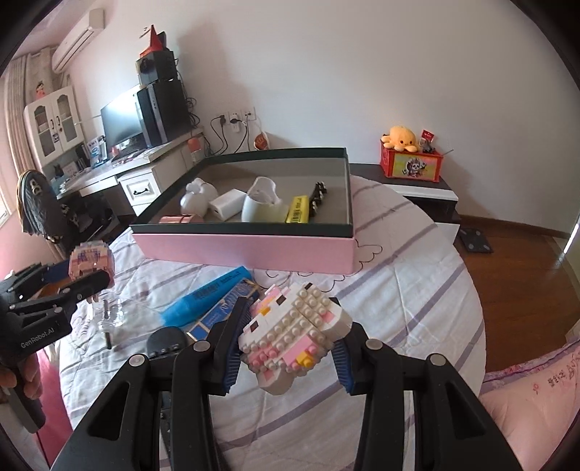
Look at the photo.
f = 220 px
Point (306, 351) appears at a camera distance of 3 inches.
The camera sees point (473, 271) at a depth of 39 inches.
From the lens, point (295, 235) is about 8 inches away.
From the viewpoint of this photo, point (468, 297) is 7 inches away.
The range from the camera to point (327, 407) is 5 inches.
